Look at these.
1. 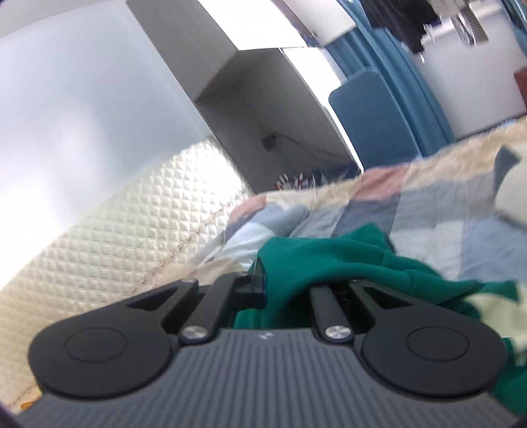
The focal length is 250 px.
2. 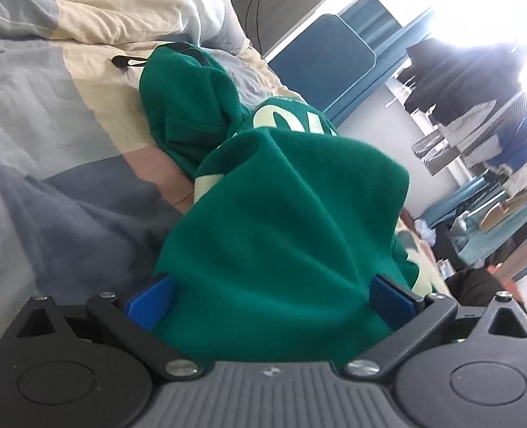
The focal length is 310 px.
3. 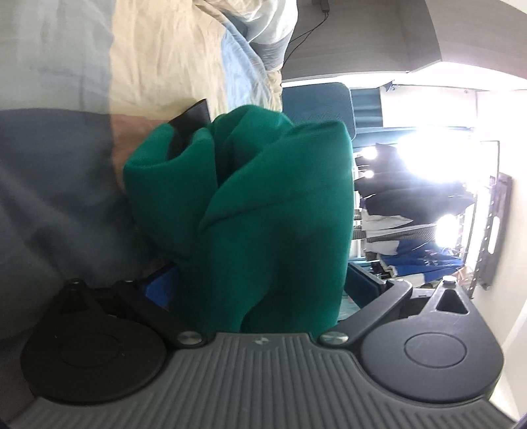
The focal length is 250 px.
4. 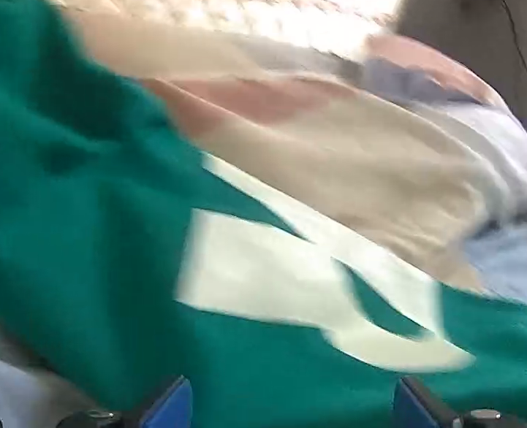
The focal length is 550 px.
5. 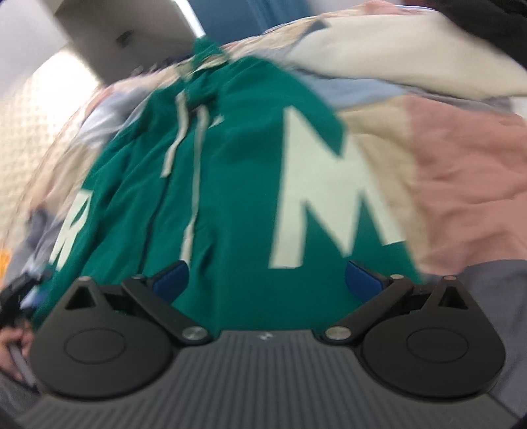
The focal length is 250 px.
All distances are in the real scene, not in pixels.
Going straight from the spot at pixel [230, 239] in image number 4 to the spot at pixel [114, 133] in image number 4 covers 0.085 metres.
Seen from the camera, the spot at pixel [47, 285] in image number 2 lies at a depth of 0.161 metres.
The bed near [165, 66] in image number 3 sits 0.199 metres from the camera.
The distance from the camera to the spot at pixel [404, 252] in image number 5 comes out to 0.161 metres.
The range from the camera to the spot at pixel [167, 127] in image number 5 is 0.458 metres.
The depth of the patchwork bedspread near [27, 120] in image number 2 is 0.204 metres.
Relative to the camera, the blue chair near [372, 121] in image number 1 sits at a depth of 1.221 metres.
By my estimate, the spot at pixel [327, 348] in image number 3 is 0.056 metres from the camera.
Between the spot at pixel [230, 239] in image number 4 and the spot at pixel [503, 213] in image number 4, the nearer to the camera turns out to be the spot at pixel [230, 239] in image number 4.
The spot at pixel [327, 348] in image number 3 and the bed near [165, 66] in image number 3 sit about 0.252 metres from each other.
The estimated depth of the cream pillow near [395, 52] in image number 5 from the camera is 0.268 metres.
